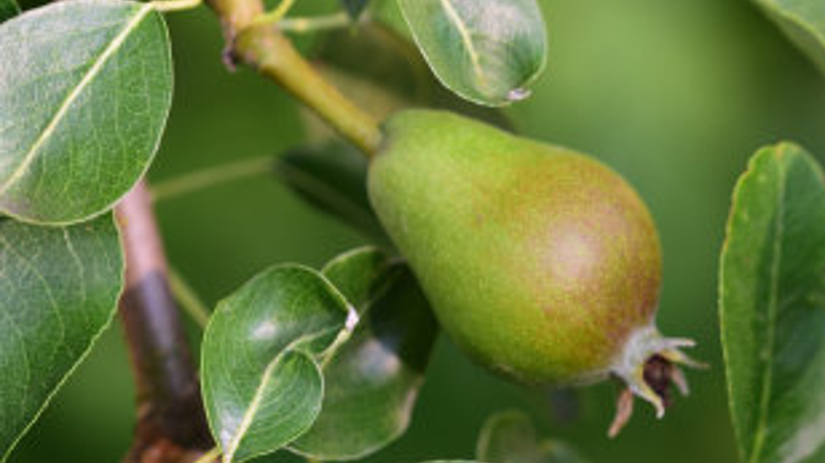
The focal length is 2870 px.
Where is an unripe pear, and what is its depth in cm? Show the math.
Position in the image: (526, 252)
Endpoints: (384, 127), (681, 386)
Size in the image = √((681 - 384)² + (386 - 127)²) = 394 px
Physical size ≈ 4.6 cm
Distance = focal length · physical size / size in the image = 2870 · 4.6 / 394 = 33.5 cm
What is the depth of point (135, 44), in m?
0.338
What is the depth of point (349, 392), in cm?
35.7
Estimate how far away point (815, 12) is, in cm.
39.2
